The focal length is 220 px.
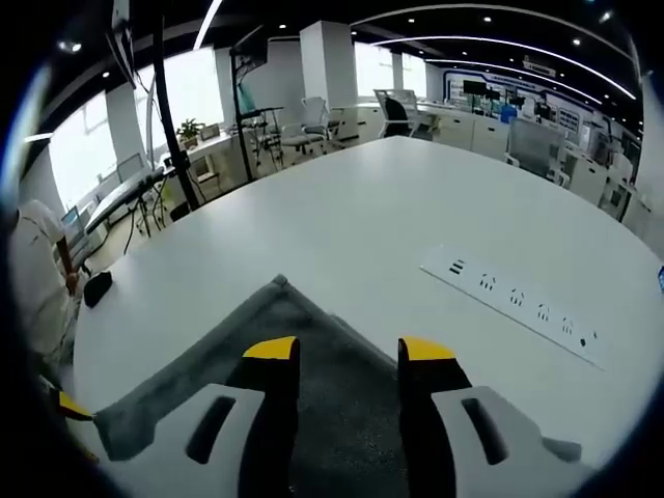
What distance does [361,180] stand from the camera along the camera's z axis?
44.7cm

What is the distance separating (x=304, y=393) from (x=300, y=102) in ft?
16.288

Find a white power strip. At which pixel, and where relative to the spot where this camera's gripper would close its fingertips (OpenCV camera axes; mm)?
(515, 302), offset (177, 11, 53)

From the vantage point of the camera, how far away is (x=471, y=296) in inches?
7.85

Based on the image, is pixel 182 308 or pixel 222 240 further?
pixel 222 240

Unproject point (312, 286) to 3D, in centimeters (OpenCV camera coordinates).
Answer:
(-3.3, 4.8, 23.1)

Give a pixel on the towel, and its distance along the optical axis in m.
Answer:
(208, 348), 0.159 m

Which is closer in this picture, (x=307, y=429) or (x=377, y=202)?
(x=307, y=429)

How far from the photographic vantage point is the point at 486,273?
0.720ft

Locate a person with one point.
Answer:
[31,270]

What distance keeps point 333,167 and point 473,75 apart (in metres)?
6.824

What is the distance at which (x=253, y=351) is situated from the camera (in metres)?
0.086

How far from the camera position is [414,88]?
195.67 inches

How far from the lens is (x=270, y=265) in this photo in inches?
10.34

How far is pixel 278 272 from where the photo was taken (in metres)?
0.252

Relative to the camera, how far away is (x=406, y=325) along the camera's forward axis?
185 millimetres

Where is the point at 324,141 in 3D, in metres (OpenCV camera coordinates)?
(-0.265, -1.374, 2.766)

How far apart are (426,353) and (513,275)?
8.27 inches

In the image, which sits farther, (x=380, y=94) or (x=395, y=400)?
(x=380, y=94)

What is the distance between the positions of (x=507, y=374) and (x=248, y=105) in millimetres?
1771
